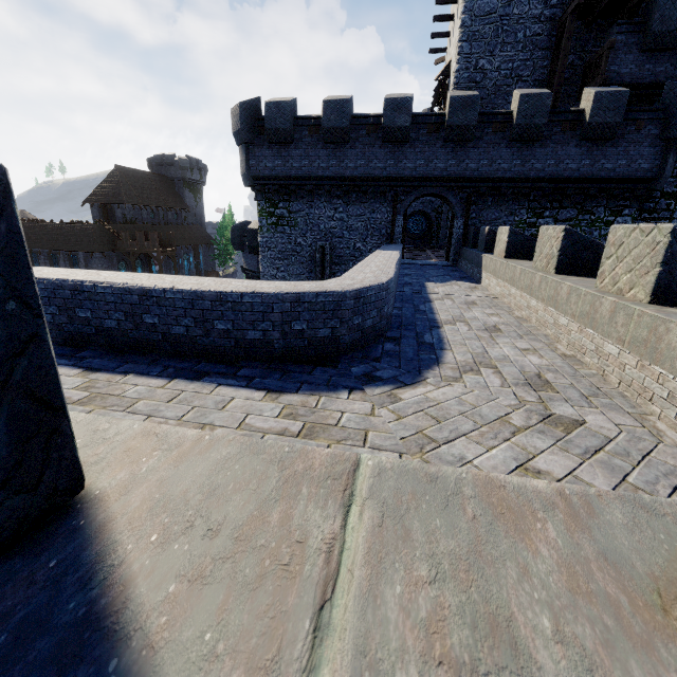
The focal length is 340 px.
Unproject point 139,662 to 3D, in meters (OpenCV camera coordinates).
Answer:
(-0.40, 0.65, 0.68)

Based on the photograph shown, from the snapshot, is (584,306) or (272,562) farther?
(584,306)

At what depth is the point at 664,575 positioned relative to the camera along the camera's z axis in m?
0.80

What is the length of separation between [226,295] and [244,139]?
17.0 meters

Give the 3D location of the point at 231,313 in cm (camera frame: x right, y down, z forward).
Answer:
(-148, -34, 466)

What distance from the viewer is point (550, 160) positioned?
15984 millimetres

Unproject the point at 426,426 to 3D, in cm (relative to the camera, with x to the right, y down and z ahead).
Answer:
(89, 89, 341)

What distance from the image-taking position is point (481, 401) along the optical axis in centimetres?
395

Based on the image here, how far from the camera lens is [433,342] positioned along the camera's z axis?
6.00 meters

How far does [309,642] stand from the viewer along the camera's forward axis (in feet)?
2.36

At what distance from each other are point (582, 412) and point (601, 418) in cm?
17

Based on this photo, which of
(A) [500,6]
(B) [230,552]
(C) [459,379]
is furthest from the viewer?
(A) [500,6]

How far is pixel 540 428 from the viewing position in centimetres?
342

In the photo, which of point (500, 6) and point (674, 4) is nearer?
point (674, 4)

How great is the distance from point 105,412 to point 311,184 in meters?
17.5

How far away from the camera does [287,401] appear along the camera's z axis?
12.6 feet

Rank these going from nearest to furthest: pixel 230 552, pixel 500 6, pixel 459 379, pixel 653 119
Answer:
1. pixel 230 552
2. pixel 459 379
3. pixel 653 119
4. pixel 500 6

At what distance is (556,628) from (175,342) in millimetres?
5103

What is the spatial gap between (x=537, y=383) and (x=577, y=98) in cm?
2296

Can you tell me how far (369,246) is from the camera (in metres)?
19.2

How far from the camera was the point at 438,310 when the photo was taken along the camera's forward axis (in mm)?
8305

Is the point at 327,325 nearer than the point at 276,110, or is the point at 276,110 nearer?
the point at 327,325

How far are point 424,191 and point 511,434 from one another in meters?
17.0
